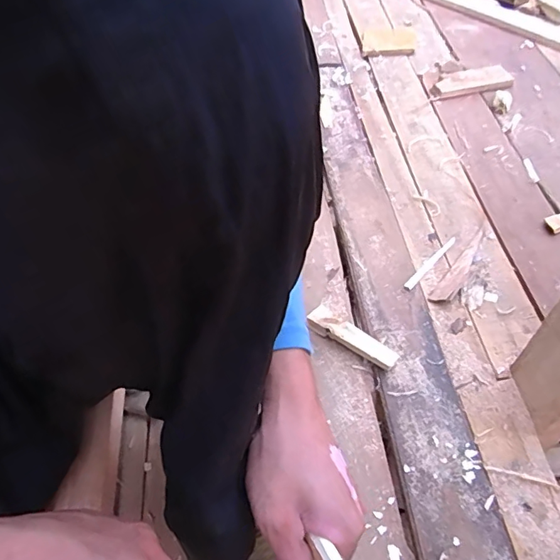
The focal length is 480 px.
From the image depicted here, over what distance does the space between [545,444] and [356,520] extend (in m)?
0.366

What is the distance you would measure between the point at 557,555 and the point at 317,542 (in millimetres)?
319

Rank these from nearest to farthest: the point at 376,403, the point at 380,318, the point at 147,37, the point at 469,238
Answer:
the point at 147,37, the point at 376,403, the point at 380,318, the point at 469,238

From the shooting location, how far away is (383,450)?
1.710 feet

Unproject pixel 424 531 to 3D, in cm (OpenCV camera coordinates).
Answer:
(14.3, 24.9, 46.2)

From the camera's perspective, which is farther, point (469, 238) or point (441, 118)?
point (441, 118)

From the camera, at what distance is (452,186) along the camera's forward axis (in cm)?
82.4

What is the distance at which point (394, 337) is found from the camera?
60.9 cm

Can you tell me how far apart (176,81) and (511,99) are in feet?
3.407

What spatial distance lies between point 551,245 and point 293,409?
1.954 feet

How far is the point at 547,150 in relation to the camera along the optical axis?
0.890 m

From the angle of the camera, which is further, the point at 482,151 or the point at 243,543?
the point at 482,151

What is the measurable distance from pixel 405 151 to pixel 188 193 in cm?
81.4

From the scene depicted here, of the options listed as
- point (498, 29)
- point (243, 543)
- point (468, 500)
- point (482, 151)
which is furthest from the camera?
point (498, 29)

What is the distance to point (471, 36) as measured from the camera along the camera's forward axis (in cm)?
122.1

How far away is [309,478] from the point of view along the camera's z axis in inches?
11.31

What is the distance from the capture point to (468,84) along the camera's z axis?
3.360 feet

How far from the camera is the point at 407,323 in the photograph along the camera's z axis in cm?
62.4

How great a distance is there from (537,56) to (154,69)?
1.293 meters

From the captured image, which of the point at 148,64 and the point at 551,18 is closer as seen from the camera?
the point at 148,64

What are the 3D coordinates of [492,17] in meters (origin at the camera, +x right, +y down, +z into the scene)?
(0.563, -0.690, 1.313)

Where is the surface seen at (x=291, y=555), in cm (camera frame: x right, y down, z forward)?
(0.7, 16.3, 27.6)

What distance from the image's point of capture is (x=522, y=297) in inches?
26.29
